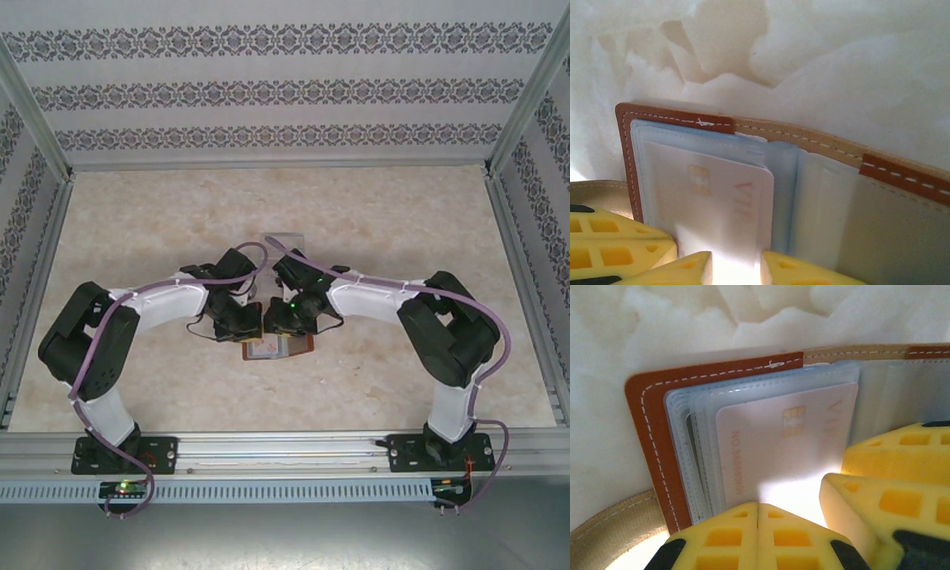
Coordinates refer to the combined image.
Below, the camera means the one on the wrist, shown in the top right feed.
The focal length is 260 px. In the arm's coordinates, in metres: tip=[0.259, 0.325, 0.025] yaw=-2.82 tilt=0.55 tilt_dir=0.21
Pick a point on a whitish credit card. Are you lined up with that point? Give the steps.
Whitish credit card: pixel (716, 194)
Going straight down, the gripper lands at: (741, 258)
Gap right in the picture ~ -0.010 m
Gap up in the picture ~ 0.023 m
Picture right, in the arm's axes = (cos(yaw), sin(yaw)) = (cos(-2.82), sin(-2.82)) = (-0.949, -0.316)
Picture up, in the arm's axes = (-sin(yaw), cos(yaw)) = (0.316, -0.949)
Move = gap right * picture right + gap up * picture up = -0.010 * (-0.949, -0.316) + 0.023 * (0.316, -0.949) = (0.017, -0.019) m
New position = tip + move = (0.259, 0.325) + (0.017, -0.019) = (0.276, 0.306) m
Length of the move = sqrt(0.017**2 + (-0.019)**2) = 0.025 m
Lined up (within 0.02 m)? 0.025 >= 0.02, so no
